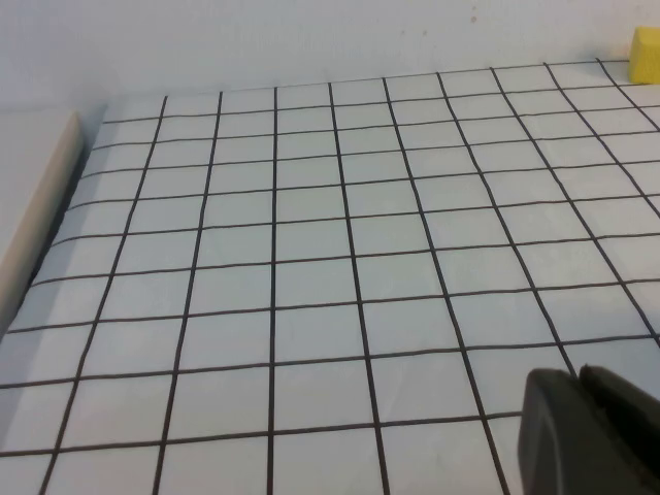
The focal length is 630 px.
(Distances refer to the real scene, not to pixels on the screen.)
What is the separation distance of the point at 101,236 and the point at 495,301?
0.926 ft

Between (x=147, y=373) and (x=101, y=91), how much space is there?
360mm

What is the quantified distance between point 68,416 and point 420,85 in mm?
442

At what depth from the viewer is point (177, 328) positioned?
38.8cm

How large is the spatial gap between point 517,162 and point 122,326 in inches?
12.88

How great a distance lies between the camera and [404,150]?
0.53m

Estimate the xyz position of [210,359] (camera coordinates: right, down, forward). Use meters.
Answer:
(-0.071, 0.062, 0.367)

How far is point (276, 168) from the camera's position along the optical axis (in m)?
0.52

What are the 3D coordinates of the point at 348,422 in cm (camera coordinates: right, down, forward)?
(0.8, 8.9, 33.1)

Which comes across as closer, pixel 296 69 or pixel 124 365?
pixel 124 365

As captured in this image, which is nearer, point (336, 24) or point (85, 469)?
point (85, 469)

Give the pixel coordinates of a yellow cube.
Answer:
[647, 54]

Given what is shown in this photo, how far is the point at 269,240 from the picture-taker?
1.472 feet

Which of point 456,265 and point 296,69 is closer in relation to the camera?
point 456,265

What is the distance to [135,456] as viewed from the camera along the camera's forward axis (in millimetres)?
321

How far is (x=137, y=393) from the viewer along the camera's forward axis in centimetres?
35.1

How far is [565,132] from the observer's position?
54.2cm

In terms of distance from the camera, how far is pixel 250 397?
345mm
